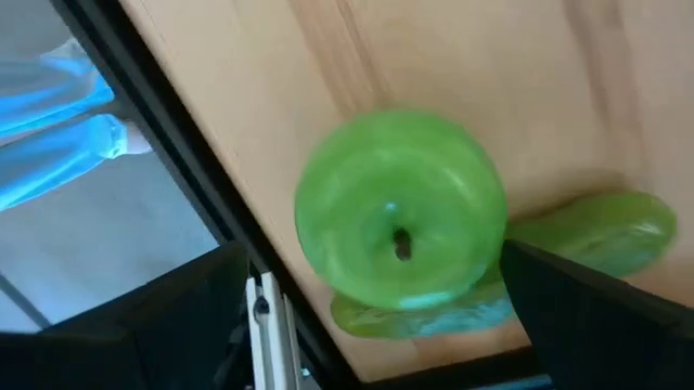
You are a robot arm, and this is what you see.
A crop window starts centred on the image; to move it farther from the green cucumber, should it slide right or left? left
If the picture were rotated 270 degrees clockwise, would the green apple appear above or below the green cucumber? below
